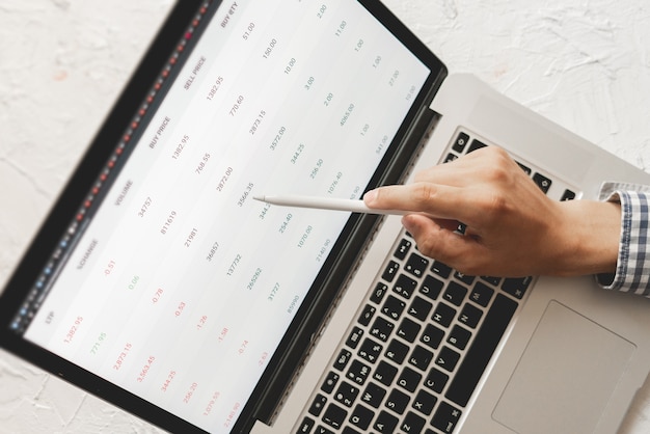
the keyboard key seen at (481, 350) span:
9.3 centimeters
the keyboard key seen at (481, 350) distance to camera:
74.6 centimeters
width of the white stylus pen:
0.8 centimeters
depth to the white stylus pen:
69.0 centimeters
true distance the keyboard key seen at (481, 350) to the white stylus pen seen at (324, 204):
17.9 centimeters
